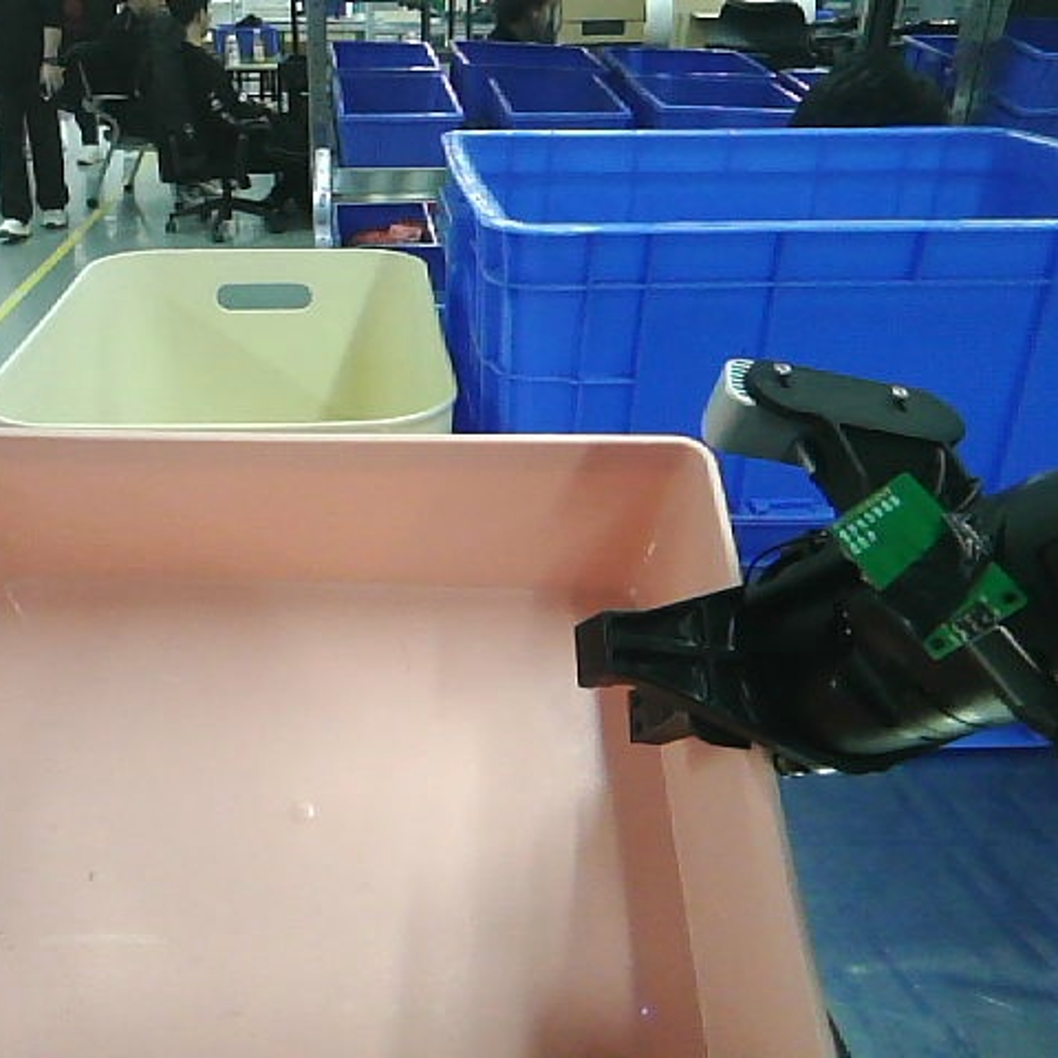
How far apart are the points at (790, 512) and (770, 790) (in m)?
0.283
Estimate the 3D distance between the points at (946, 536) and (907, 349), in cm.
33.3
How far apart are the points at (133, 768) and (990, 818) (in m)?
0.484
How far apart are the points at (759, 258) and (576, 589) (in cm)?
19.4
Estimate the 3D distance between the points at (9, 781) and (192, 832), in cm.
8.2
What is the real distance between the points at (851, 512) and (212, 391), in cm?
67.3
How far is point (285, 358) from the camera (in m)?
0.891
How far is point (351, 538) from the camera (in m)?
0.480
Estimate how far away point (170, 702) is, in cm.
46.9
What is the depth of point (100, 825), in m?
0.438
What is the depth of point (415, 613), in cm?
49.9
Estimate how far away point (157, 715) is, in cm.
46.5
